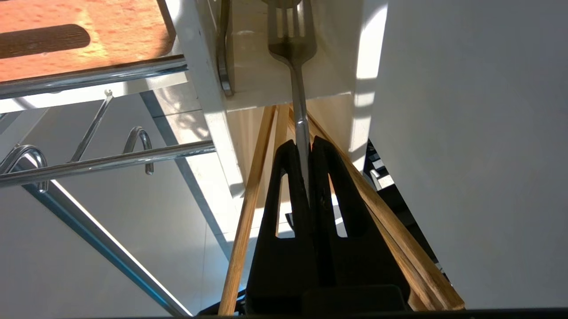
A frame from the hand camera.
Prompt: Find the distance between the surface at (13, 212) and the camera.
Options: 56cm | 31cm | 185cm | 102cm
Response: 31cm

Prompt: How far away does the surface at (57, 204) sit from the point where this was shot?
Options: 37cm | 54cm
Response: 37cm

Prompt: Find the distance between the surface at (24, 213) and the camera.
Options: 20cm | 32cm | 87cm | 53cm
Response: 32cm

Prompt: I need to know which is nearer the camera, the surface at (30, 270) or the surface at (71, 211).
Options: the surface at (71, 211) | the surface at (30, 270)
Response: the surface at (30, 270)

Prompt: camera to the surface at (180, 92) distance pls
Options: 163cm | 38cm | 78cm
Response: 78cm

